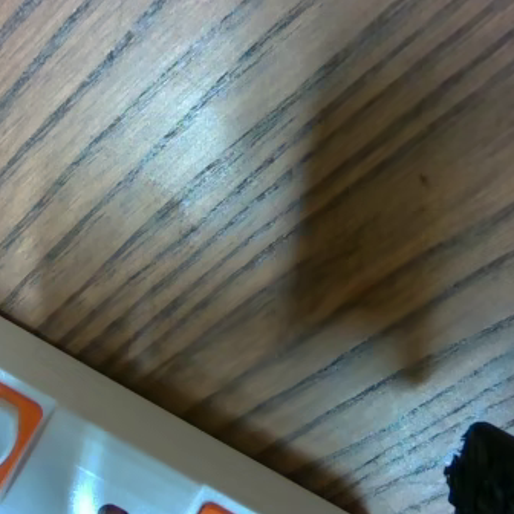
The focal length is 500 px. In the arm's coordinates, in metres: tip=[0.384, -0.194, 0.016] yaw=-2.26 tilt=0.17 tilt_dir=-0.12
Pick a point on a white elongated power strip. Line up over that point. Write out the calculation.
White elongated power strip: at (106, 471)
Spot straight below the gripper: (231, 383)
Error right in the picture: about -0.024 m
Error up in the picture: about -0.009 m
Picture right, in the arm's axes = (cos(yaw), sin(yaw)) = (cos(-2.26), sin(-2.26)) = (-0.636, -0.772)
Picture up, in the arm's axes = (-sin(yaw), cos(yaw)) = (0.772, -0.636)
Move = error right * picture right + error up * picture up = -0.024 * (-0.636, -0.772) + (-0.009) * (0.772, -0.636) = (0.008, 0.024) m
Target = tip + move = (0.384, -0.194) + (0.008, 0.024) = (0.392, -0.170) m
Distance to move = sqrt(0.008^2 + 0.024^2) = 0.025 m
Lined up before the move (within 0.02 m)? 0.025 >= 0.02, so no
